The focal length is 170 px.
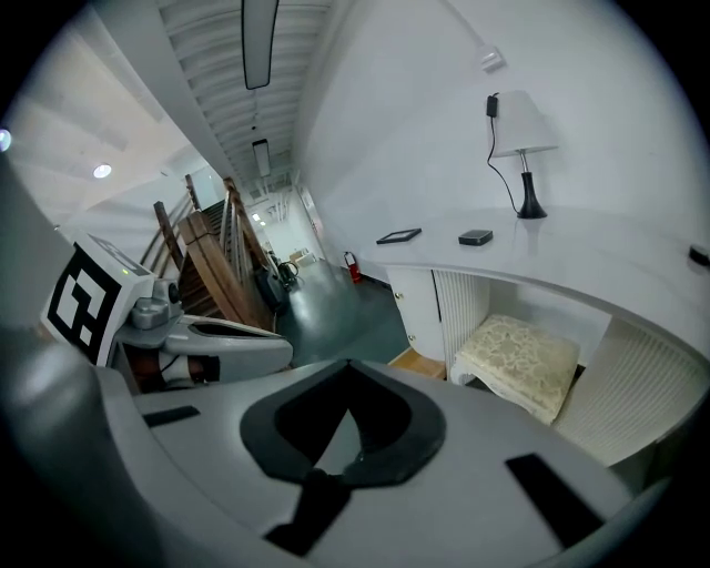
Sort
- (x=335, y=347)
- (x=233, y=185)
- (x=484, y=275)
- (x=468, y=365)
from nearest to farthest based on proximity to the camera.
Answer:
1. (x=484, y=275)
2. (x=468, y=365)
3. (x=335, y=347)
4. (x=233, y=185)

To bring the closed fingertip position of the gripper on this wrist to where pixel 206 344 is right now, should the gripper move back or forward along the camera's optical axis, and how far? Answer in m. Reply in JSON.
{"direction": "back", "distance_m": 0.023}

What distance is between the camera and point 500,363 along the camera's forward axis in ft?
1.197

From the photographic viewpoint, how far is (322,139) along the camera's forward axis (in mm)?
1533

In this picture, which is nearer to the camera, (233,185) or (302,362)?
(302,362)

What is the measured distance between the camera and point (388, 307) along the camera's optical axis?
1.613 meters

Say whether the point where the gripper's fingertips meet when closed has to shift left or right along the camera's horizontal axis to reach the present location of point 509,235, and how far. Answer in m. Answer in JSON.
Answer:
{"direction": "right", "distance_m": 0.379}

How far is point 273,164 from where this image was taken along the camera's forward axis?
2794 mm

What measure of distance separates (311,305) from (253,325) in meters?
1.329

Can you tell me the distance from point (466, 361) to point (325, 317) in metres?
1.572

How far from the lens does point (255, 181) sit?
3048mm

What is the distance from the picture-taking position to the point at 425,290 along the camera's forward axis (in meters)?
0.513

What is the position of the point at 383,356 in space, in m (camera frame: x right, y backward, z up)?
(0.202, -1.111, -0.554)

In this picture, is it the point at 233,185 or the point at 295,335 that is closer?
the point at 295,335

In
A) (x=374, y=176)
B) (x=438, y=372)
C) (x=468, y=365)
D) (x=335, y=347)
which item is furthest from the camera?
(x=335, y=347)

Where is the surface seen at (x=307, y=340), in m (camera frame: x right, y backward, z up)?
(-0.463, -1.595, -0.622)

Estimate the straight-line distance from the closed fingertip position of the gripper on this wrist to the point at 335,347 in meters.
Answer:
1.379

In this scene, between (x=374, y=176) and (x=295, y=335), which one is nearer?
(x=374, y=176)

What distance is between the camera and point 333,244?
9.448 feet

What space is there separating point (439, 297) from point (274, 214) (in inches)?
159.85

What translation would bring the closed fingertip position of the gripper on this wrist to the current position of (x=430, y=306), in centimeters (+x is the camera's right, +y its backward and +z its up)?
(26.3, -42.6, -4.5)

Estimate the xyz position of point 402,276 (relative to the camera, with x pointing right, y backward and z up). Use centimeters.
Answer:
(16.0, -55.4, 0.3)

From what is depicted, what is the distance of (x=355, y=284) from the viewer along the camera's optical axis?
2385 millimetres

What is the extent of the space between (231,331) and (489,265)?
1.228 ft

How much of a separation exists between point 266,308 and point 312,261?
2043mm

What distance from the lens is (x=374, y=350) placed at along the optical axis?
120.1 cm

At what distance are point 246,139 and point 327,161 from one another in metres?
1.395
